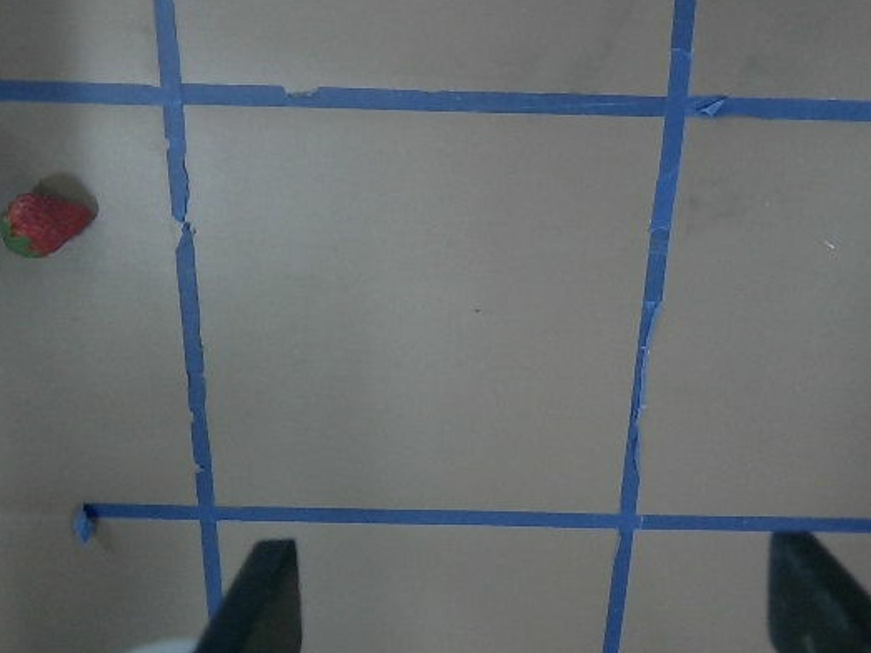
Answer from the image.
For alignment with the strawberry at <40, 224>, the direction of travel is left.
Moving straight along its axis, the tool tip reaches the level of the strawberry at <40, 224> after 20.9 cm.
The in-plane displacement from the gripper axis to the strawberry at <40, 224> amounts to 21.7 cm left and 6.1 cm up.
